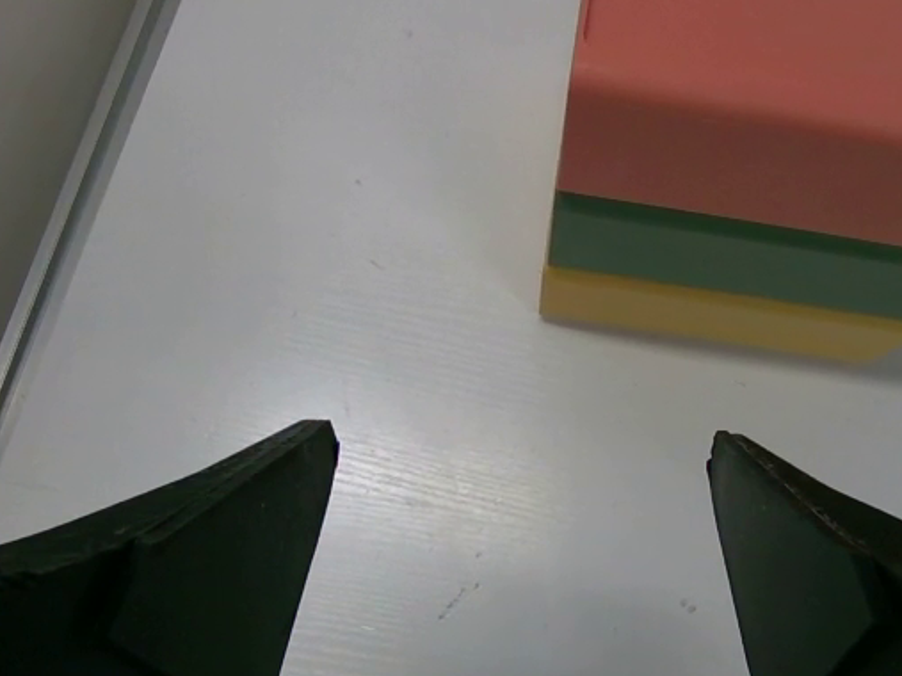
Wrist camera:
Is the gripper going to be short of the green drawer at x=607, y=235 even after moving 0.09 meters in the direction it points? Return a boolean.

true

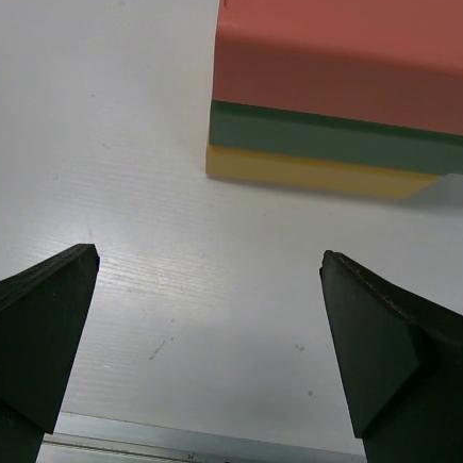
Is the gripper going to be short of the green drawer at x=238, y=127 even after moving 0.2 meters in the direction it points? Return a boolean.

false

